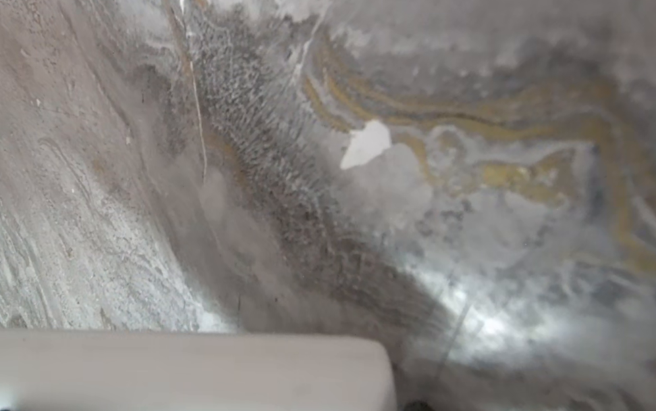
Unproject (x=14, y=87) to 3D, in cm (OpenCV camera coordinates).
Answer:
(-15.0, -5.3, 18.5)

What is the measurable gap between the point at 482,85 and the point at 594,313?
38 mm

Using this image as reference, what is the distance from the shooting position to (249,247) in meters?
0.125

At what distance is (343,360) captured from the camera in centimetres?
9.7

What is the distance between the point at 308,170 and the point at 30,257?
0.209 m

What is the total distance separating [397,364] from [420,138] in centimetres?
4.8

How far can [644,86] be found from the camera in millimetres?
74

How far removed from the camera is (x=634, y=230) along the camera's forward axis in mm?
80

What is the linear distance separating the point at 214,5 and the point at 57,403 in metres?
0.092

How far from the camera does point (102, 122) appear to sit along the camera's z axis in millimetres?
149

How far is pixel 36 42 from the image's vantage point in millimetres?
162

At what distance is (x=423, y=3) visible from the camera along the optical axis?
83 mm

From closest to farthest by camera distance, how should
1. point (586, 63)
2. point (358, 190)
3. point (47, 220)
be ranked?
1. point (586, 63)
2. point (358, 190)
3. point (47, 220)

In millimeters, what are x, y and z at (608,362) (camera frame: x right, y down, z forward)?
(41, 22, 87)

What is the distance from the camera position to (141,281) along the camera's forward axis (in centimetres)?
16.3

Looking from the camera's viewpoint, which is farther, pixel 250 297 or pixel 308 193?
pixel 250 297

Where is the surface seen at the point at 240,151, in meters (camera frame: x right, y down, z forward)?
(-0.024, -0.013, 0.117)

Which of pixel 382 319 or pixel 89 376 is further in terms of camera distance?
pixel 382 319

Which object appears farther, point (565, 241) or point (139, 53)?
point (139, 53)

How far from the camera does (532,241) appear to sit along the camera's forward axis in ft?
0.285

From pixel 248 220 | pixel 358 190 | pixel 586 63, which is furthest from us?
pixel 248 220

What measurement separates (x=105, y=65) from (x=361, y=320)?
0.362 feet

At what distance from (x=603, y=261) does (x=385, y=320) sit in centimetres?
4.1
